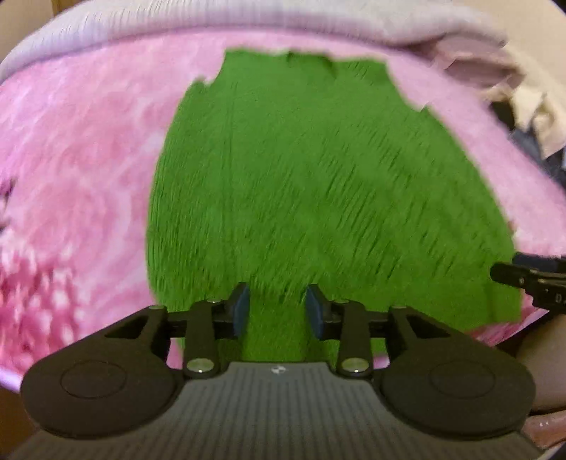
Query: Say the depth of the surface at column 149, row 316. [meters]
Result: 0.083 meters
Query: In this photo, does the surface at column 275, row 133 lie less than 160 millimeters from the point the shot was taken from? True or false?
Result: False
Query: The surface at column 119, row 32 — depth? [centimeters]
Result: 52.0 centimeters
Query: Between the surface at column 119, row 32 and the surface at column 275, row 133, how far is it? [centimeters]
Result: 71.4 centimeters
